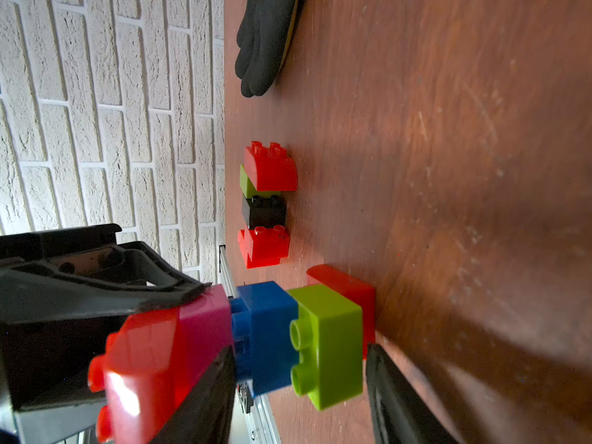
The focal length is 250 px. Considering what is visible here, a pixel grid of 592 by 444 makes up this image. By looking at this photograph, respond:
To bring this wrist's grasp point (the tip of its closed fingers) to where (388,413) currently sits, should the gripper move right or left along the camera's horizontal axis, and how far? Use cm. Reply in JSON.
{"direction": "right", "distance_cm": 2.5}

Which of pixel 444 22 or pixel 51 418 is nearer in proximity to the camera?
pixel 444 22

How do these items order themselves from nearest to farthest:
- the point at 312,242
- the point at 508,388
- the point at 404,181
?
the point at 508,388 < the point at 404,181 < the point at 312,242

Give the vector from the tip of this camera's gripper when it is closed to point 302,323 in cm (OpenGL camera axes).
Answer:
(-0.1, 1.4, 0.3)

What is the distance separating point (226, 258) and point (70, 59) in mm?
471

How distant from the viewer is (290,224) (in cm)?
20.2

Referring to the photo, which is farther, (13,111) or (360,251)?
(13,111)

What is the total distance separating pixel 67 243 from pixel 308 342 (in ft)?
0.57

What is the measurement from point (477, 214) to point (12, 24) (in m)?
0.74

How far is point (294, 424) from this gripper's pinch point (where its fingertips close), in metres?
0.16

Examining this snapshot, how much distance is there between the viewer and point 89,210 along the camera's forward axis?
570mm

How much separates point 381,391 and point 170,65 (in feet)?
2.18

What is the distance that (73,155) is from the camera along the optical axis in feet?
1.74

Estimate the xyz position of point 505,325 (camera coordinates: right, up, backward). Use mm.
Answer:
(53, -25, -62)

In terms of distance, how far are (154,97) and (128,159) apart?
0.458 ft

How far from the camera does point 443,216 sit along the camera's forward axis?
7.5cm

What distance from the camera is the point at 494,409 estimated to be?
0.07 m

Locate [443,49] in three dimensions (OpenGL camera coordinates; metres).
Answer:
(0.044, 0.048, -0.072)

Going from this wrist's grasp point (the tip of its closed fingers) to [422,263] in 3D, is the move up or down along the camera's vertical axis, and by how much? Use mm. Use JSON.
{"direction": "up", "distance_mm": 36}

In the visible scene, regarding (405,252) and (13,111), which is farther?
(13,111)

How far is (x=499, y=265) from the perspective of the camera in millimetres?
62

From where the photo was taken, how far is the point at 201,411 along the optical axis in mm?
67

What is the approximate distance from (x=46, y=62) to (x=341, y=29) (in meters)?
0.63

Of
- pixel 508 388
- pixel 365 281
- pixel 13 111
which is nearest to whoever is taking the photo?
pixel 508 388

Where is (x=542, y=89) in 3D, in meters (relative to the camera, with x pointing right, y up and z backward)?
(0.054, 0.027, -0.052)

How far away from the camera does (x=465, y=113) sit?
0.07 meters

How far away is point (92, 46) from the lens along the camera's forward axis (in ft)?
1.61
